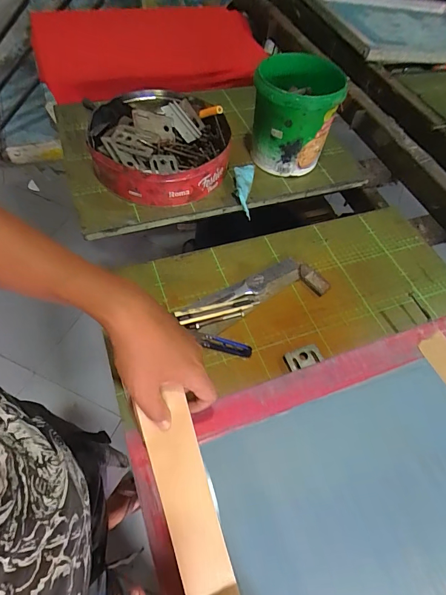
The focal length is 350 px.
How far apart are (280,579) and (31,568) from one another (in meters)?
0.235

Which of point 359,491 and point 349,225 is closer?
point 359,491

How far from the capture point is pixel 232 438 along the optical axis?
1.316ft

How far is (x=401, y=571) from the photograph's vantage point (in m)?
0.344

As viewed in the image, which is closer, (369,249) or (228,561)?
(228,561)

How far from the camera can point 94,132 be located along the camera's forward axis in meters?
0.631

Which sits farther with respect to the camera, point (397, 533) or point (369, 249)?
point (369, 249)

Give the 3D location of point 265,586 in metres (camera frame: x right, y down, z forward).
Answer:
(0.042, 0.283, 0.339)

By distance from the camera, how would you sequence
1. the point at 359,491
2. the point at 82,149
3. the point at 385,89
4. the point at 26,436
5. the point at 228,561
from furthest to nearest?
the point at 385,89 > the point at 82,149 > the point at 359,491 > the point at 228,561 > the point at 26,436

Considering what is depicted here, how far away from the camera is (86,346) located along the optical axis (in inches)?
55.21

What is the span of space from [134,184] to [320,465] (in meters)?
0.505

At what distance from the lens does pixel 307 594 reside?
0.337 meters

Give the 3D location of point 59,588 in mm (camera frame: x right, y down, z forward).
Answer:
(-121, 215, 256)

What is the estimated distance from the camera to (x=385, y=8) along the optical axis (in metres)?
1.162

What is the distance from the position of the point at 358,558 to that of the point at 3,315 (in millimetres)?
1374

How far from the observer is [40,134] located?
1901mm

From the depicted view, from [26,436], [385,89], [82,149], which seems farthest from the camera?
[385,89]

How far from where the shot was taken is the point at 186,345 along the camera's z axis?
32.0 centimetres

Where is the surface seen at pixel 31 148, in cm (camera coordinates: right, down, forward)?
(-104.1, -81.3, 188.2)

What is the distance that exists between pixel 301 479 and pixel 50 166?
2.119 meters

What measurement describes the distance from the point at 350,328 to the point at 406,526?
10.11 inches

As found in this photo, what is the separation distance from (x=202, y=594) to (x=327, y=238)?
0.532 m

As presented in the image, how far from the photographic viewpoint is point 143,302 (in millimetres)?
300
